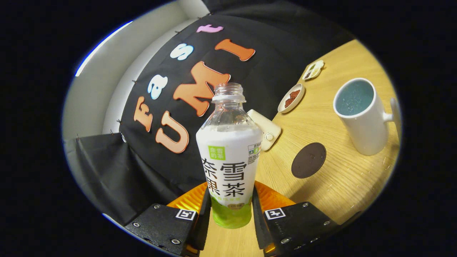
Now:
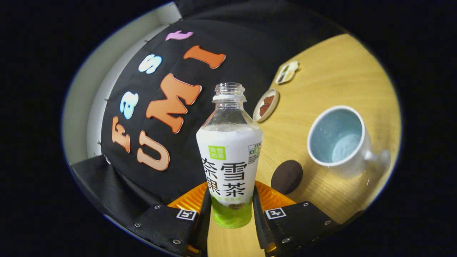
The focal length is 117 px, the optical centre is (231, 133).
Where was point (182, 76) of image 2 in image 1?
[213, 64]
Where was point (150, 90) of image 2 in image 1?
[180, 74]
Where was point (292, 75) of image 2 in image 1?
[318, 72]
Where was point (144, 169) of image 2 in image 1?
[160, 150]
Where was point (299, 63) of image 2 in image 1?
[325, 62]
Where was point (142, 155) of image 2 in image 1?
[161, 136]
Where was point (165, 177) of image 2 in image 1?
[179, 160]
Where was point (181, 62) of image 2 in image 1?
[212, 52]
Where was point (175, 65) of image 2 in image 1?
[206, 55]
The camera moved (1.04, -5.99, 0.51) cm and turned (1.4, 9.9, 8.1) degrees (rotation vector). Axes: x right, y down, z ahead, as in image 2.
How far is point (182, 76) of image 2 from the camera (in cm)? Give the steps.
Same point in image 1: (213, 64)
Lens distortion: too large to triangulate
Depth by eye ≈ 61.0 cm
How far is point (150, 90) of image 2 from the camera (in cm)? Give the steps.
Same point in image 1: (180, 74)
Lens distortion: too large to triangulate
Depth by eye ≈ 60.8 cm
